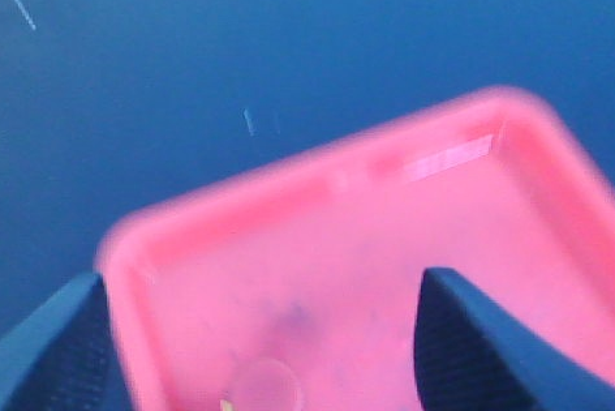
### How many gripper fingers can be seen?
Two.

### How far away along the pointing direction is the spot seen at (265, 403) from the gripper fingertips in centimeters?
15.7 cm

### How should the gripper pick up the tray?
Grasp it gently by its raised rim and keep it level as it lifts.

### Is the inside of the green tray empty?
The tray is pink, not green.

